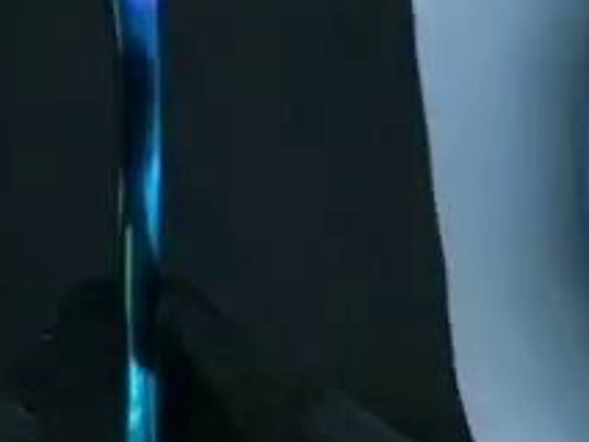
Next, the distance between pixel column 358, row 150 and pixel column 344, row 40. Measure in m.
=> Approx. 0.023 m.
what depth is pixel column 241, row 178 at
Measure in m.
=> Approx. 0.178 m.
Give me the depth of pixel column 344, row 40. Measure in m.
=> Approx. 0.188 m.
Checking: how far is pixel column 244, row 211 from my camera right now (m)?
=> Approx. 0.180 m.
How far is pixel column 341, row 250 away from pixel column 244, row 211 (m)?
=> Approx. 0.025 m.
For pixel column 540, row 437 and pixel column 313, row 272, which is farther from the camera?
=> Pixel column 540, row 437.
